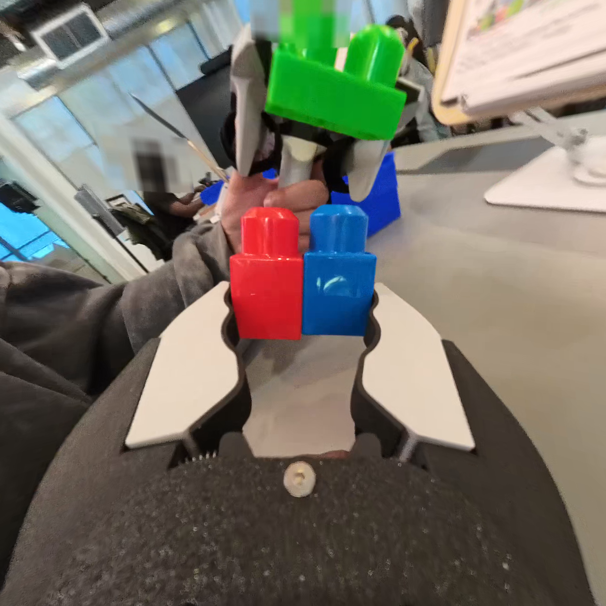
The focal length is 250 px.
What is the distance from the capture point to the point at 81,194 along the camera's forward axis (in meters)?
1.572

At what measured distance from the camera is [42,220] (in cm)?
371.1

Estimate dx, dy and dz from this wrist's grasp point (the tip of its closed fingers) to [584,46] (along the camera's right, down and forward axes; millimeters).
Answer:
(223, -193, 58)

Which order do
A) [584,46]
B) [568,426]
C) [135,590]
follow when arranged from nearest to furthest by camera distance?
[135,590] → [568,426] → [584,46]

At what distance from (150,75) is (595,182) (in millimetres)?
5512

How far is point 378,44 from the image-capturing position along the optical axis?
0.355 ft

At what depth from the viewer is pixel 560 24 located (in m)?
0.214

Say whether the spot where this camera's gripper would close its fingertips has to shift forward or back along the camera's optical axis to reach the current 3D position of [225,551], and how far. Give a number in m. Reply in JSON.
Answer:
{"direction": "back", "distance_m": 0.103}

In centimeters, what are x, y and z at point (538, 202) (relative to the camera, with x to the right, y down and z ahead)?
(28.1, -12.1, 30.4)

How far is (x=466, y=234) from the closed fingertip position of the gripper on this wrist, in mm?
289

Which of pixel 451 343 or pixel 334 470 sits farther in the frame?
pixel 451 343

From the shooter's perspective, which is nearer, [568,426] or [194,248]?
[568,426]

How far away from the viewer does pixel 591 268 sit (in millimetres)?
214

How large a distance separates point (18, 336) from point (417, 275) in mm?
453

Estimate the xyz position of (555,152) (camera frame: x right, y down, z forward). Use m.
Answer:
(0.365, -0.218, 0.367)

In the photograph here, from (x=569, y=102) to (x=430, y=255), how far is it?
170mm

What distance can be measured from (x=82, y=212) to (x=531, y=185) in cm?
523.5

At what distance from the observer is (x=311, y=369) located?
0.894ft

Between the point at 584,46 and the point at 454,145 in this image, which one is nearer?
the point at 584,46

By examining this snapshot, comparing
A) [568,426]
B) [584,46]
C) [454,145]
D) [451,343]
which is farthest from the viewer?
[454,145]

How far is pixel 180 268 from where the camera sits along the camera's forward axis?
0.947 ft

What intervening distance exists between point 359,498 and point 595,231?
34.4cm

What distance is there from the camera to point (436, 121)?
1.182 metres

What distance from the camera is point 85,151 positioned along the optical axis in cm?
389.2

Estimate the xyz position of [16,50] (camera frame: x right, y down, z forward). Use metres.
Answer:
(-3.433, -3.036, 3.051)

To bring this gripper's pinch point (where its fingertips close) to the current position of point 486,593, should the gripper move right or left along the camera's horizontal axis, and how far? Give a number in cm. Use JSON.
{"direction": "right", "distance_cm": 2.7}
